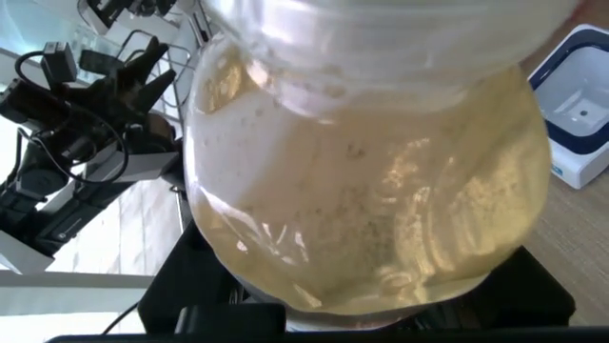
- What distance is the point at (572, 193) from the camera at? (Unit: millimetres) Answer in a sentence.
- The distance from the camera to the point at (572, 193) is 301 mm.
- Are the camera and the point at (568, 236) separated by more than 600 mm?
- No.
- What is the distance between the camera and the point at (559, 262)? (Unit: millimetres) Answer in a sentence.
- From the viewpoint of this photo, the point at (559, 262) is 294 mm away.
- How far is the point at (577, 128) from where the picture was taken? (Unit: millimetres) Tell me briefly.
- The depth of the point at (577, 128) is 267 mm.
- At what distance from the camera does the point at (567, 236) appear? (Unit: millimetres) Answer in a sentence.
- The distance from the camera to the point at (567, 236) comes out to 295 mm.
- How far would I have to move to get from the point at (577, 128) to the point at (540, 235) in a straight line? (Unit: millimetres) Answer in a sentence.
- The point at (577, 128) and the point at (540, 235) are 111 mm apart.
